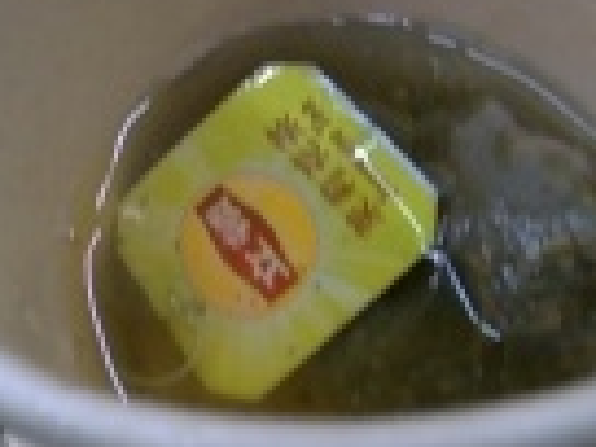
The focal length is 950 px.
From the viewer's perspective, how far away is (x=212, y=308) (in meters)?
0.09

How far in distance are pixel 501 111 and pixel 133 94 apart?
1.44 inches

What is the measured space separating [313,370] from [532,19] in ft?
0.13

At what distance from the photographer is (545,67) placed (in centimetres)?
9.4

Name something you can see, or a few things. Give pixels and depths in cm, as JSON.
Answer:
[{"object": "soaked tea bag", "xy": [528, 247], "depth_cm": 8.9}]

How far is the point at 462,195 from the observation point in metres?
0.09

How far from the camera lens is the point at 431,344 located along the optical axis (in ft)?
0.29

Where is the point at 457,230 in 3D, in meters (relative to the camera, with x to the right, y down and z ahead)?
(0.015, 0.001, 0.091)

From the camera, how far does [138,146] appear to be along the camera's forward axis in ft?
0.31

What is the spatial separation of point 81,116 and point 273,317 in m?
0.03

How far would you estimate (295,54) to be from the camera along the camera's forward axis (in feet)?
0.32

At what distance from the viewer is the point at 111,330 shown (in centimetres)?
9.2

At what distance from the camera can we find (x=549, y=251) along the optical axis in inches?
3.48

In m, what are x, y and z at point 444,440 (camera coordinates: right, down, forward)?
(0.005, 0.008, 0.036)

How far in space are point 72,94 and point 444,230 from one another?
0.04 m
